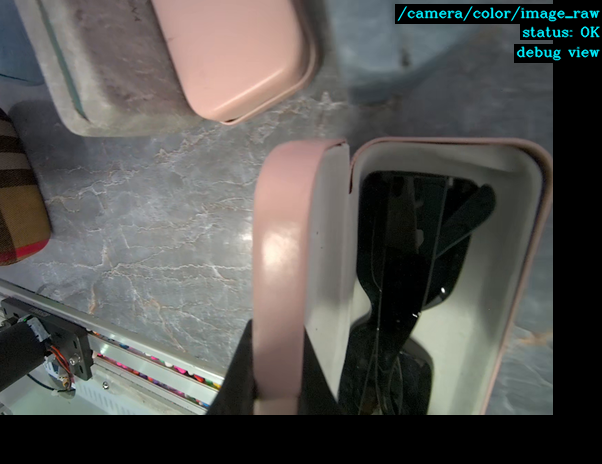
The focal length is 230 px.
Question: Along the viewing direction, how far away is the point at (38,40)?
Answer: Approximately 99 millimetres.

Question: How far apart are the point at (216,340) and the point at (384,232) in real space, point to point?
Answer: Somewhere around 159 millimetres.

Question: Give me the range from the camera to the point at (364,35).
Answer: Depth: 112 millimetres.

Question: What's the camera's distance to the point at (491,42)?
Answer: About 97 millimetres from the camera.

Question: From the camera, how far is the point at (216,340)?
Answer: It's 197 millimetres away.

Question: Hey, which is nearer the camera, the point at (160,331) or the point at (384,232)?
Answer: The point at (384,232) is nearer the lens.

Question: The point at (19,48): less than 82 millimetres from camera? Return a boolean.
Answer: False

